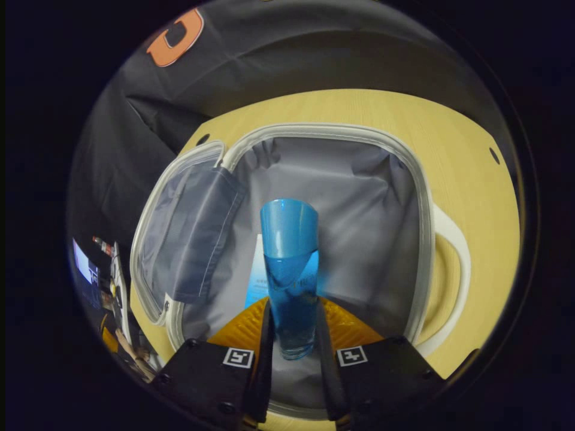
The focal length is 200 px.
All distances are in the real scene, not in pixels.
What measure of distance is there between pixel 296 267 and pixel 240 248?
138 millimetres

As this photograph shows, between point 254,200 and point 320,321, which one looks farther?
point 254,200

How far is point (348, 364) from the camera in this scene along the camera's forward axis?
5.4cm

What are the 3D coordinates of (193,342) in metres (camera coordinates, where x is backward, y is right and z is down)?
(-0.069, -0.047, 0.069)

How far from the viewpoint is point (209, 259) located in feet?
0.692

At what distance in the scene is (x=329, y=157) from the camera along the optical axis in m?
0.225

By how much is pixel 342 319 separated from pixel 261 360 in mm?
57

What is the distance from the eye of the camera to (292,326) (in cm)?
11.6

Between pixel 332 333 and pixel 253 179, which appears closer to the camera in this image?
pixel 332 333

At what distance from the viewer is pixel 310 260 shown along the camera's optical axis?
4.73 inches

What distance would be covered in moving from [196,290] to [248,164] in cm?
19.3

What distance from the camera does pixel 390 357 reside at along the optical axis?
0.176ft

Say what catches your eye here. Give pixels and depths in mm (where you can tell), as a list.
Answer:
- blue bottle (289, 263): 117 mm
- white-and-blue tube (256, 275)
- suitcase (383, 240)
- handle (465, 269)

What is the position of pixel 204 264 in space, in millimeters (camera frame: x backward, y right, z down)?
(-205, -95, 61)

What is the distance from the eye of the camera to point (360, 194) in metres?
0.214

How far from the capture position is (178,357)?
2.14 inches

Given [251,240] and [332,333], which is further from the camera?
[251,240]

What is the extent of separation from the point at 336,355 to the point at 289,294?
5.8 centimetres
